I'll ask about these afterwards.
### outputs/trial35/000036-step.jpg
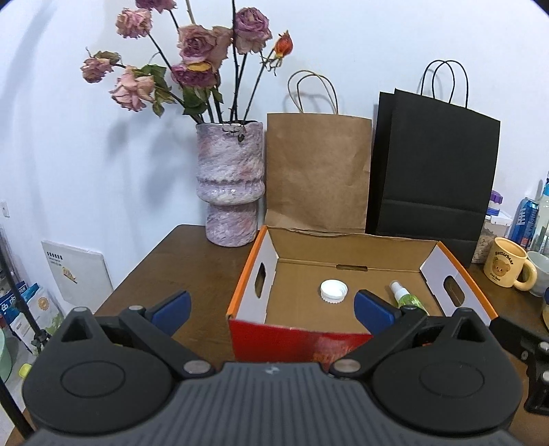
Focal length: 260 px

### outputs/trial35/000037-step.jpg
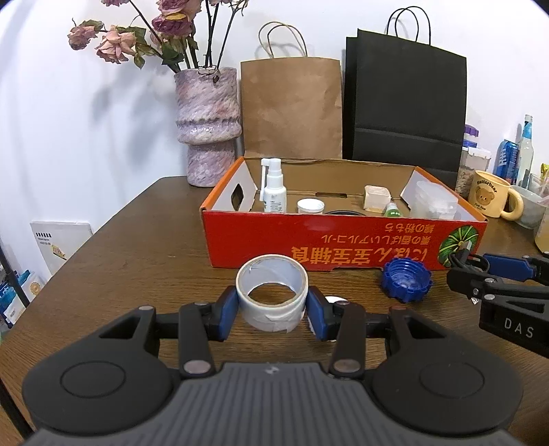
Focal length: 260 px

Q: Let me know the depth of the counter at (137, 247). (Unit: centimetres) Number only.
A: 31.7
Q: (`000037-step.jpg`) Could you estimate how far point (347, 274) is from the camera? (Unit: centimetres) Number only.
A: 26.9
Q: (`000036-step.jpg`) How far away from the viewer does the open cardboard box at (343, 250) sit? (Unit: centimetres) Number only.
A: 44.5
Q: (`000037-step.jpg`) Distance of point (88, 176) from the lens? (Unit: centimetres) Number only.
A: 63.5
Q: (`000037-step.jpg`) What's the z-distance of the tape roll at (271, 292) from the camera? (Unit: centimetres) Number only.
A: 24.8
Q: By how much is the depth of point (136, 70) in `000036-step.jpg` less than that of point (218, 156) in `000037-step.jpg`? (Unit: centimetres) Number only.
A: 18.9
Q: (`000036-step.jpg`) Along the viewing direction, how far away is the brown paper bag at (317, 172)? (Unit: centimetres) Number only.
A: 47.5
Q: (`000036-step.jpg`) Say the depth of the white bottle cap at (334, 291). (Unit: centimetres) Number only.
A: 37.0
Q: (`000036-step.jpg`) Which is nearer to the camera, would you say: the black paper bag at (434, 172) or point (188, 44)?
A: point (188, 44)
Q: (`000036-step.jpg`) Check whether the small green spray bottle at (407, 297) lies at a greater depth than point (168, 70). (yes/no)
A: no
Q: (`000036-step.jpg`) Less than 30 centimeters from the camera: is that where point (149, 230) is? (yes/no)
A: no
